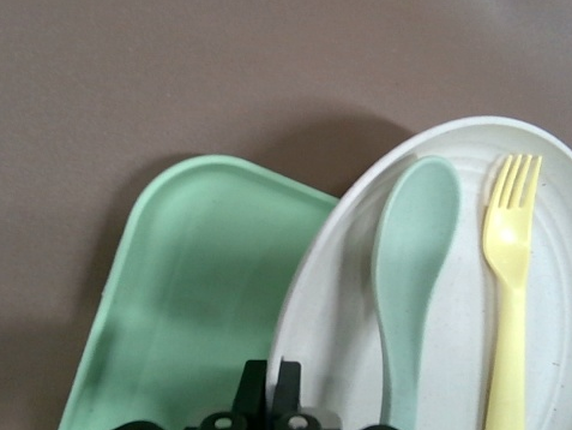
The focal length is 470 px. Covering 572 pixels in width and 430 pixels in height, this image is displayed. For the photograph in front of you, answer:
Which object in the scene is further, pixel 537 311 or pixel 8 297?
pixel 537 311

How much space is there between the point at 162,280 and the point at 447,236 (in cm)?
10.9

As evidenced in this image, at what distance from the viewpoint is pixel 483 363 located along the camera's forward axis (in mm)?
206

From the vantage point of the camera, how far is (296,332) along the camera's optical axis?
15.1 centimetres

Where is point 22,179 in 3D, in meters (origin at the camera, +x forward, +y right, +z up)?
(0.157, -0.087, 0.012)

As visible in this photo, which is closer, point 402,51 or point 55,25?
point 55,25

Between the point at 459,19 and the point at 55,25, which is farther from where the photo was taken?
the point at 459,19

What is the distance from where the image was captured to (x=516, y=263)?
0.20 meters

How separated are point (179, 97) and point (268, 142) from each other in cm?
4.0

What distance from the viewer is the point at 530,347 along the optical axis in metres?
0.21

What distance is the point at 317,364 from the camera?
15.8 centimetres

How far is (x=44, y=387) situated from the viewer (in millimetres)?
162

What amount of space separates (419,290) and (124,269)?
0.11 m

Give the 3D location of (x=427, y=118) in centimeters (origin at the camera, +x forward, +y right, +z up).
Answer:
(23.6, 7.2, 4.9)

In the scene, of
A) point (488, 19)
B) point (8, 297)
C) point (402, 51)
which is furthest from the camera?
point (488, 19)

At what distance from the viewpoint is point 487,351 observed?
20.6 cm

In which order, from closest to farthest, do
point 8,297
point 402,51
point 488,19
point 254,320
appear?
point 8,297, point 254,320, point 402,51, point 488,19

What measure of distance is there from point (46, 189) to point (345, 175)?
0.12m

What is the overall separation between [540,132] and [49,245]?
18.7 centimetres

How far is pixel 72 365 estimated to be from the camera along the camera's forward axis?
6.53 inches

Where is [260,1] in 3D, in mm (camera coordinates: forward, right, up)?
(191, -10, 86)

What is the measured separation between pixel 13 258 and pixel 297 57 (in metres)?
0.13

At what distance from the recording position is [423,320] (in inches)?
6.62
